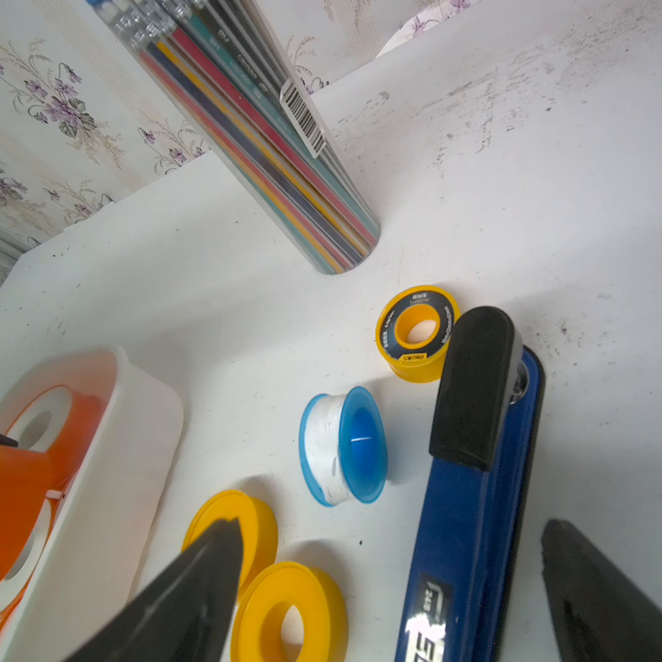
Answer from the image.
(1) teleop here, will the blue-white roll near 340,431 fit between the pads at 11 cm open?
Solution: Yep
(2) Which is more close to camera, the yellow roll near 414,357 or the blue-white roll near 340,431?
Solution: Pretty sure it's the blue-white roll.
